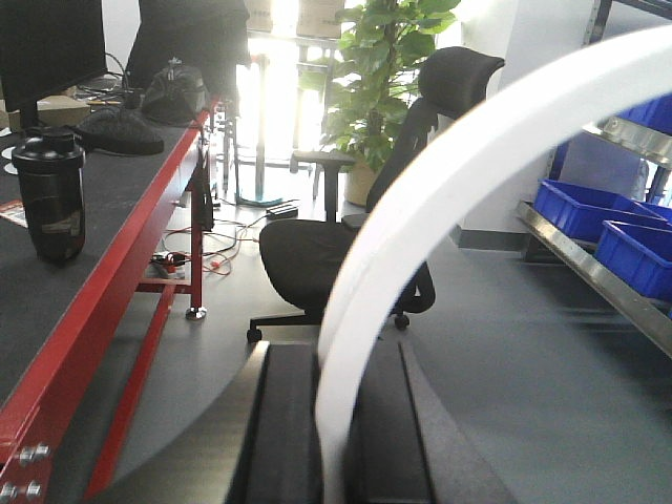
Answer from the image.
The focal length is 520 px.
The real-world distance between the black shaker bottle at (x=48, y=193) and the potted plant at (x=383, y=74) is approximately 96 inches.
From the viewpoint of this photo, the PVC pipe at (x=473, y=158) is 3 inches away.
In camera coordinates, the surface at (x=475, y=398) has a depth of 72 inches.
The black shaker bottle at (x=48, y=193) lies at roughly 26 inches from the camera.
